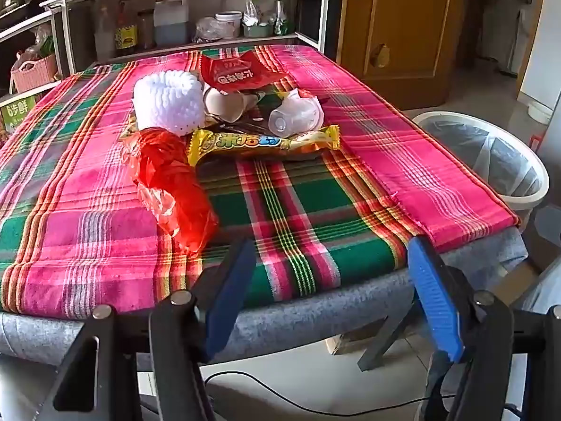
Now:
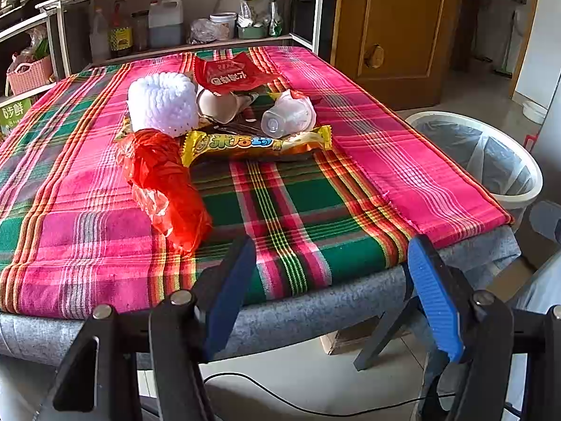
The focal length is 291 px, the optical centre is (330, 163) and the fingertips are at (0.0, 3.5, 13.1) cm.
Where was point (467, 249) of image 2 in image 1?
[475, 250]
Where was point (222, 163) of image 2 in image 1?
[229, 162]
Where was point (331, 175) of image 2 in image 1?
[339, 175]
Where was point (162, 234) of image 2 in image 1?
[168, 234]
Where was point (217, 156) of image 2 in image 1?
[224, 155]
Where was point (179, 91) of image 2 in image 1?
[185, 90]
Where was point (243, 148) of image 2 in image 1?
[251, 147]
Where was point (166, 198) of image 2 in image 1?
[172, 197]
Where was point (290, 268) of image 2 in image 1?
[299, 269]
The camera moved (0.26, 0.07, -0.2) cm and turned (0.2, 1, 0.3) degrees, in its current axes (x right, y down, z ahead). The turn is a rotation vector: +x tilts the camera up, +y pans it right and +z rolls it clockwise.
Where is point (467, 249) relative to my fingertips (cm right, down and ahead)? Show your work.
In image 1: (475, 250)
Lens distortion: too large to triangulate
Estimated depth: about 20.2 cm
Right of the camera: about 10.7 cm
Down from the camera: about 6.6 cm
Offset = (right, down, depth) - fingertips = (10.7, 6.6, 20.2) - (0.0, 3.5, 13.1) = (10.7, 3.1, 7.1) cm
Between the fingers? no
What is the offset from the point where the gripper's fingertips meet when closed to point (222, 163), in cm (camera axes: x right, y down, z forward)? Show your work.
In image 1: (229, 162)
Lens distortion: small
With the camera's turn undone = (229, 162) rotated by (-0.2, -1, -0.3) degrees = (223, 164)
Shift in x = 223 - 222 = 1 px, too small to triangulate
Estimated depth: about 24.4 cm
Right of the camera: about -9.5 cm
Down from the camera: about -0.1 cm
Offset = (right, down, depth) - fingertips = (-9.5, -0.1, 24.4) - (0.0, 3.5, 13.1) = (-9.5, -3.6, 11.3) cm
Between the fingers? no
